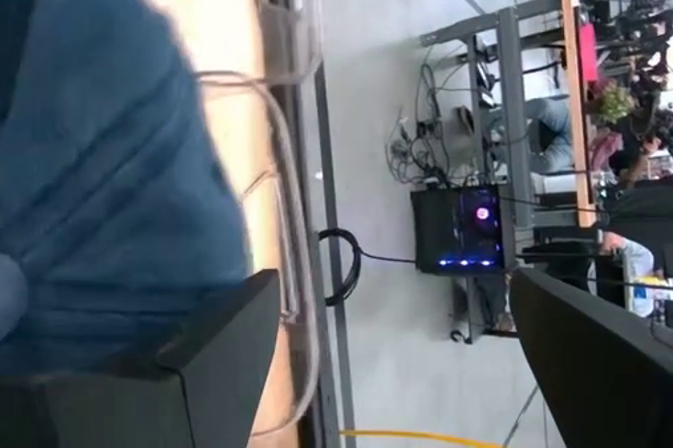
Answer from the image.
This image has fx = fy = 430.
Q: left or right of the gripper, the blue hat at (57, 170)? Answer in JSON.
A: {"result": "left"}
